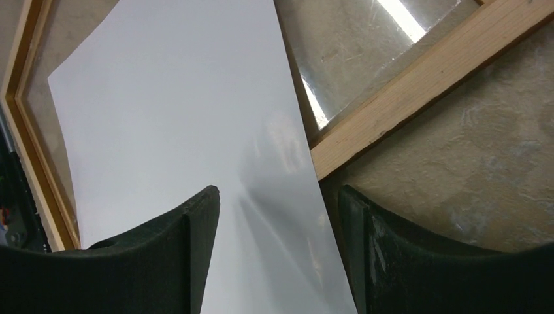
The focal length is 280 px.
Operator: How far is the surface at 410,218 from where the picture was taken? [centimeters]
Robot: Looks like 13.6 cm.
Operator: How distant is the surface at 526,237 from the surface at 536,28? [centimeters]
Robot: approx 7.9 cm
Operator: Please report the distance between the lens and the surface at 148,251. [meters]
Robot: Depth: 0.070 m.
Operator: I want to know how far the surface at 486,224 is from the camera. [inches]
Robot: 4.7 in from the camera.
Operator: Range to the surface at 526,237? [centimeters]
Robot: Around 11.3 cm.
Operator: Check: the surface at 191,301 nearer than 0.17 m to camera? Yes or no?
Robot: Yes.
